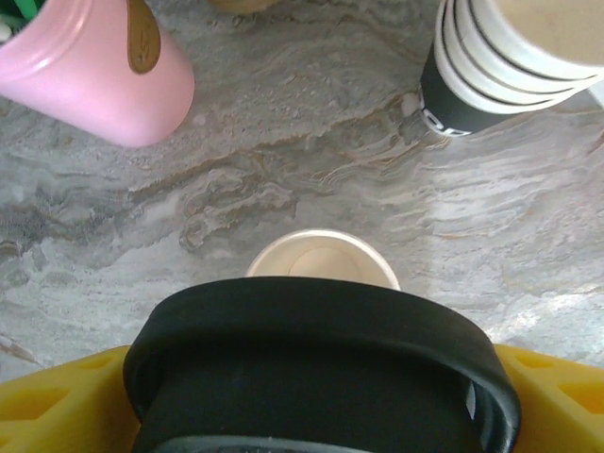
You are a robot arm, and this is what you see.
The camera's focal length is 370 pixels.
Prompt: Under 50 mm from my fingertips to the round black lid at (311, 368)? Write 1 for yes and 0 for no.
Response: 1

